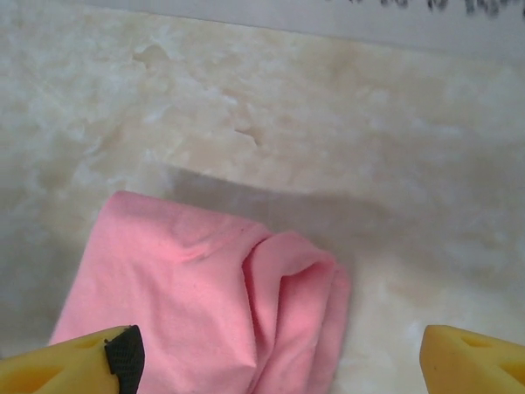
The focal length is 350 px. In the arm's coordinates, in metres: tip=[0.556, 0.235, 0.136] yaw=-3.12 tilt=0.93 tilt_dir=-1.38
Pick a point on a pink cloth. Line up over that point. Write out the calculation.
Pink cloth: at (238, 305)
Going straight down, the gripper lands at: (324, 362)
Gap right in the picture ≈ -0.035 m
Gap up in the picture ≈ 0.024 m
Picture right, in the arm's axes = (cos(yaw), sin(yaw)) = (cos(-3.12), sin(-3.12)) = (-1.000, -0.022)
Picture up, in the arm's axes = (-sin(yaw), cos(yaw)) = (0.022, -1.000)
Move = gap right × picture right + gap up × picture up = -0.035 × (-1.000, -0.022) + 0.024 × (0.022, -1.000) = (0.036, -0.023) m
New position = tip + move = (0.556, 0.235) + (0.036, -0.023) = (0.592, 0.212) m
Distance to move = √(0.036² + (-0.023)²) = 0.043 m
Already lined up (within 0.02 m)? 0.043 ≥ 0.02, so no
